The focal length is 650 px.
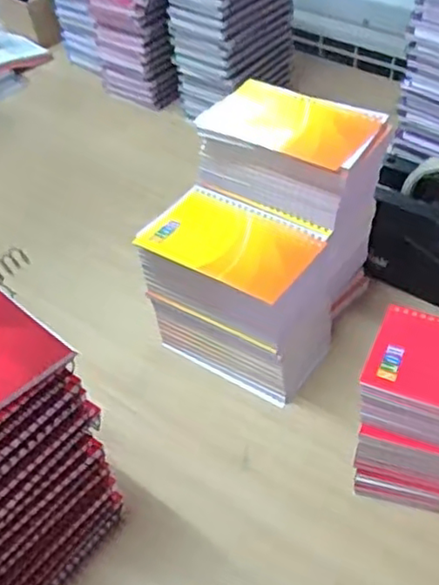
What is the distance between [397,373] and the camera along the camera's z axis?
0.420m

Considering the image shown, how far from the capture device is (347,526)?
456mm

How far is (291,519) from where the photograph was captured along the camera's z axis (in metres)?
0.460

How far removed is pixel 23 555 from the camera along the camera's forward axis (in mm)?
391

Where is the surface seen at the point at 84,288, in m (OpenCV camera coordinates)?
(-0.148, -0.003, 0.726)

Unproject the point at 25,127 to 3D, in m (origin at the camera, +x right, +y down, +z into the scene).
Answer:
(-0.259, -0.220, 0.908)

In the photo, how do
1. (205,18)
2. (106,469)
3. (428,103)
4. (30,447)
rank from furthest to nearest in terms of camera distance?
(205,18) > (428,103) > (106,469) > (30,447)

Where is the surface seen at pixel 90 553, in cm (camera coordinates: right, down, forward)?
(-9.1, 18.3, 44.7)

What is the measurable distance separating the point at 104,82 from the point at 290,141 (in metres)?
0.532

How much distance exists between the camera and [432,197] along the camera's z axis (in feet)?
1.913

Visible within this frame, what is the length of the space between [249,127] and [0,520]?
1.121 feet

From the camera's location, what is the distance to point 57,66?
3.405ft

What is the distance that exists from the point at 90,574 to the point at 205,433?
133 millimetres

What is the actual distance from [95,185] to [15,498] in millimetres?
580

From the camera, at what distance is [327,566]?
439 millimetres

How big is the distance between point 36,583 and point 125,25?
26.96 inches

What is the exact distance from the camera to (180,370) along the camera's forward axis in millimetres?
572

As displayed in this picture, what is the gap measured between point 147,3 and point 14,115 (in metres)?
0.249

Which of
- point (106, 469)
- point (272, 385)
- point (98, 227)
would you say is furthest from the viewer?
point (98, 227)

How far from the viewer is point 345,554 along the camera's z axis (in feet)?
1.456

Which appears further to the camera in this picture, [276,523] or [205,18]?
[205,18]

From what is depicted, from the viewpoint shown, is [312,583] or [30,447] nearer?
[30,447]

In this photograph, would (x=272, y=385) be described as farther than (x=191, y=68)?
No
